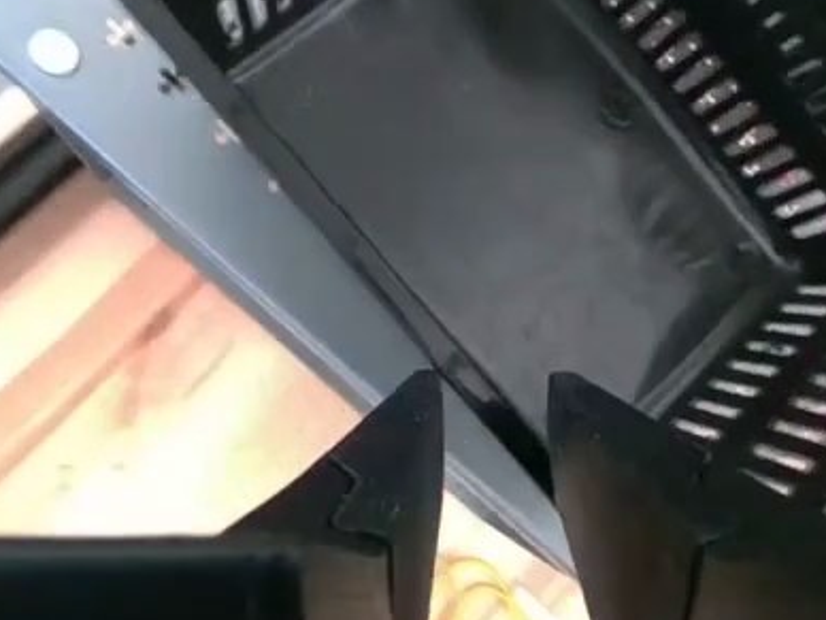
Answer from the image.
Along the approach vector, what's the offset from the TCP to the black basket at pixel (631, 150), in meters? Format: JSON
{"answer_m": 0.077}
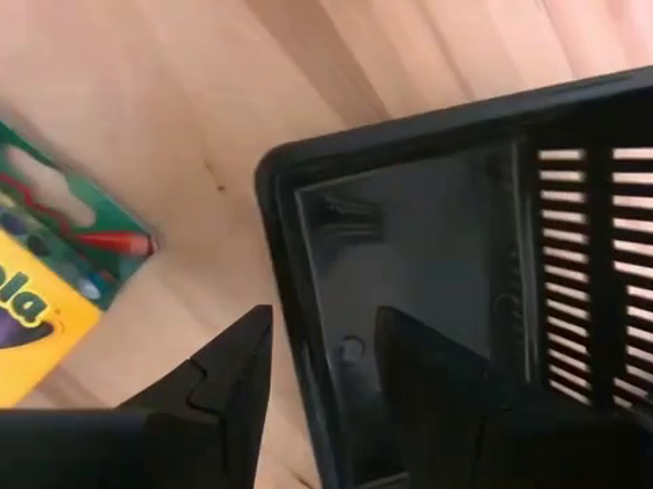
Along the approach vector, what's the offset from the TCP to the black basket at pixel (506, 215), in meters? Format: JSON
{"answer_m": 0.058}
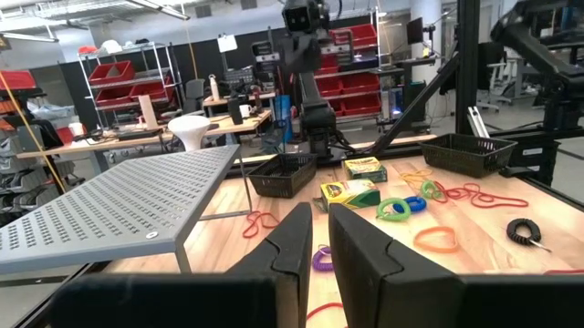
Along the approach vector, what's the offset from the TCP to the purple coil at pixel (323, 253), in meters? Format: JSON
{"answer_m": 0.253}
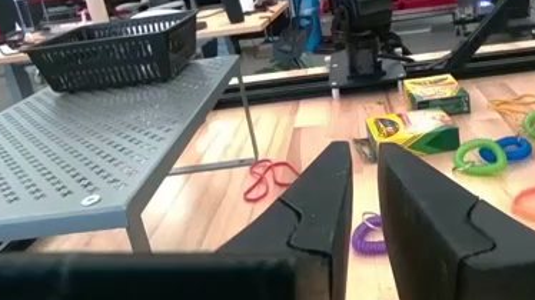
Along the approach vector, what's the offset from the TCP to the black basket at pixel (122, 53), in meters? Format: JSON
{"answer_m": 0.335}
